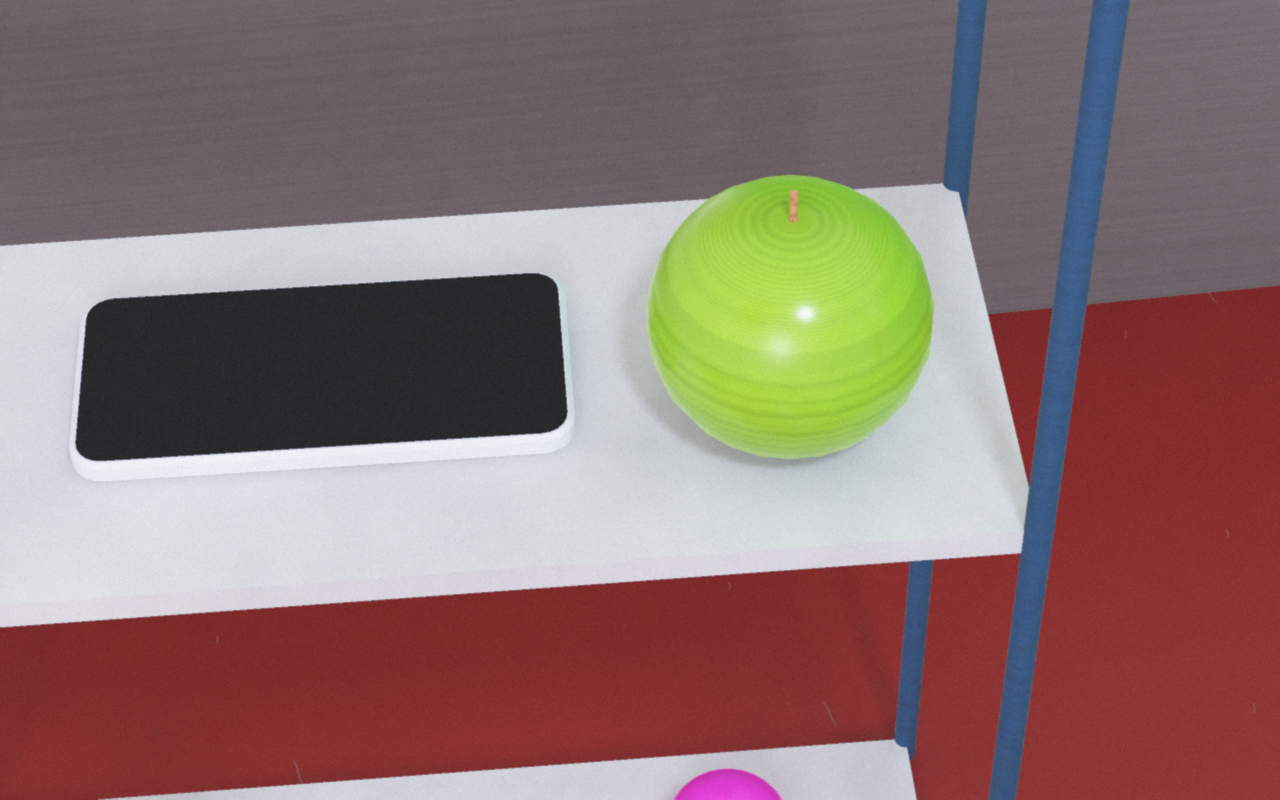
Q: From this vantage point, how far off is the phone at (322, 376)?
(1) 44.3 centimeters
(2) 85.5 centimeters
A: (2)
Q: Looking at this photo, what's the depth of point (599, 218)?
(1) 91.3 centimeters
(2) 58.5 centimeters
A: (1)
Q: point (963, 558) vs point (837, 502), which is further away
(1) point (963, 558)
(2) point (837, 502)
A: (1)
